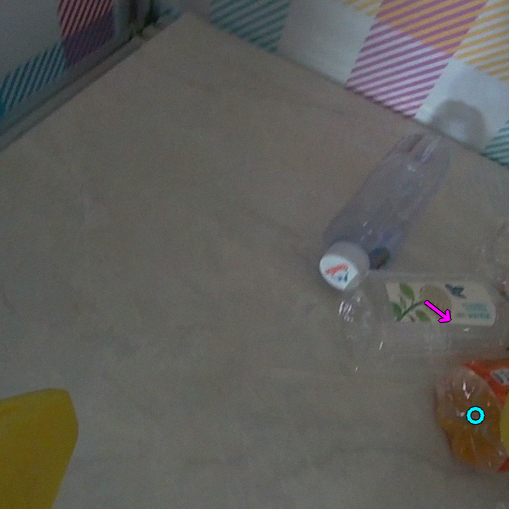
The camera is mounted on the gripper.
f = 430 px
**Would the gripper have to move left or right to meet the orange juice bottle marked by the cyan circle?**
right

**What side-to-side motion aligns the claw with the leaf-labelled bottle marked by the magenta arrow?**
right by 3.9 in

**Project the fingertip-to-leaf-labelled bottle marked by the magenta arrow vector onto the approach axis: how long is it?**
~5.8 in

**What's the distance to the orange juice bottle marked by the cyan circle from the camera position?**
~9.9 in

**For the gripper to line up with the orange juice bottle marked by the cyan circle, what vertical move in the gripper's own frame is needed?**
down by 5.0 in

